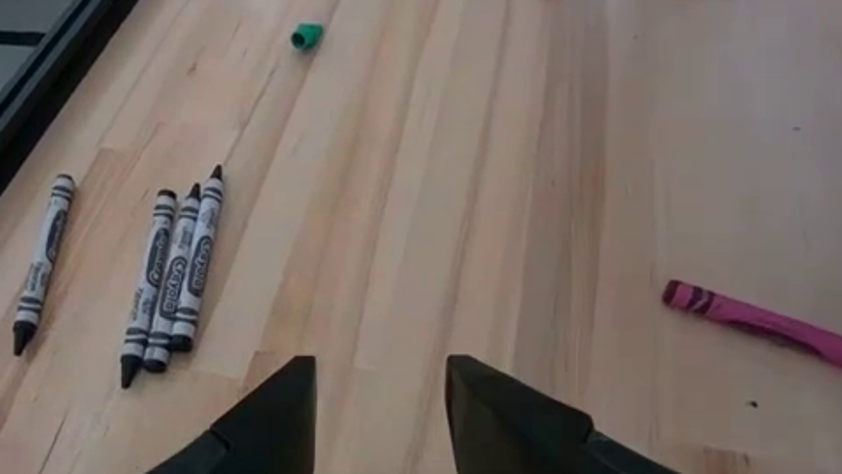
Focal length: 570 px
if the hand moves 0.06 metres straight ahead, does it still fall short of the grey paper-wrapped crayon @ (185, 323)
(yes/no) Yes.
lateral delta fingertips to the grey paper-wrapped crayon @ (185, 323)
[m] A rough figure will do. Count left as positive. 0.07
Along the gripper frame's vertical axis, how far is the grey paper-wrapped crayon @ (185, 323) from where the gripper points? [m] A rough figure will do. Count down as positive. 0.03
